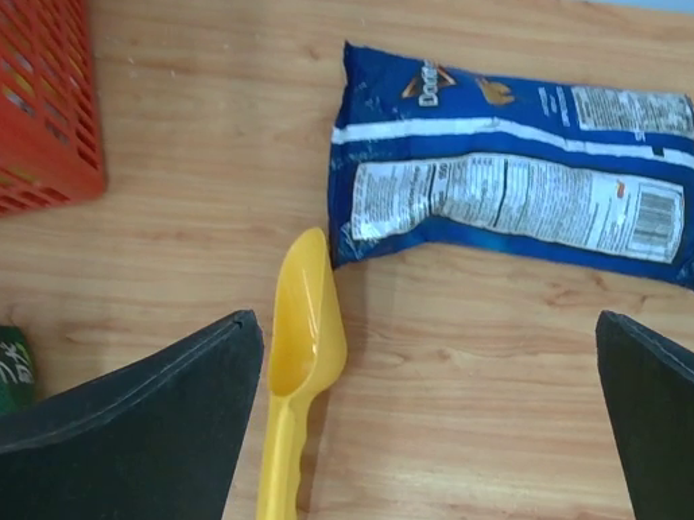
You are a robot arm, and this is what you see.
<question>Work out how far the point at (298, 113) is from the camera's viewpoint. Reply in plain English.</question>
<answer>I'd estimate 19.5 in.</answer>
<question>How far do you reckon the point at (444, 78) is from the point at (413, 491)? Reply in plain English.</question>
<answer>Straight line: 12.3 in.</answer>
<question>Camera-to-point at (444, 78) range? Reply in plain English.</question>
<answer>I'd estimate 17.2 in.</answer>
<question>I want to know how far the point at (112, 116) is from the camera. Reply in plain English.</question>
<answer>Roughly 19.8 in.</answer>
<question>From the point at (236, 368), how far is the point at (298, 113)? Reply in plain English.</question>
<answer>roughly 15.3 in</answer>
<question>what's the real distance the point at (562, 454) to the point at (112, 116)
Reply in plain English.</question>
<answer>Straight line: 17.7 in.</answer>
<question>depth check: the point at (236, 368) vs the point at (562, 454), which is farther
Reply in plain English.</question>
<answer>The point at (562, 454), I'd say.</answer>
